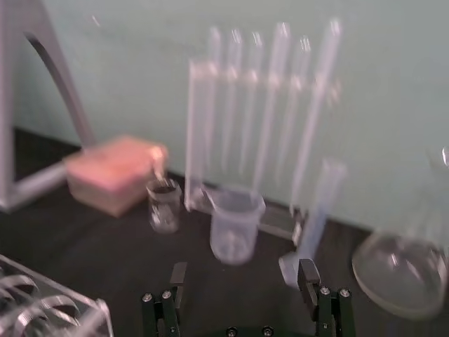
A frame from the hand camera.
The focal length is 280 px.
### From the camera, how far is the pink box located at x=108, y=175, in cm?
33.5 cm

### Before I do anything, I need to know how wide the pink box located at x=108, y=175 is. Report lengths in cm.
13.6 cm

